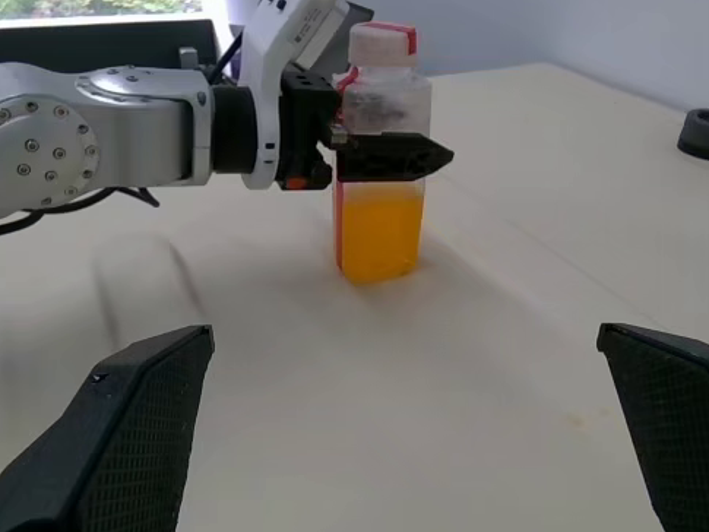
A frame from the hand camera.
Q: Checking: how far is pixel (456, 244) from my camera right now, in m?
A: Along the camera's viewing axis, pixel (456, 244) is 0.446 meters out.
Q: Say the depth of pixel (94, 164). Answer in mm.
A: The estimated depth of pixel (94, 164) from the camera is 279 millimeters.
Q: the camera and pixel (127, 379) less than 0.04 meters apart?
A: No
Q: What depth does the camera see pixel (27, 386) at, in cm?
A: Measured from the camera, pixel (27, 386) is 31.1 centimeters away.
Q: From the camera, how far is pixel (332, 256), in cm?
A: Pixel (332, 256) is at a depth of 42.3 centimeters.
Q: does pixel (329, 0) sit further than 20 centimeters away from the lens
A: Yes
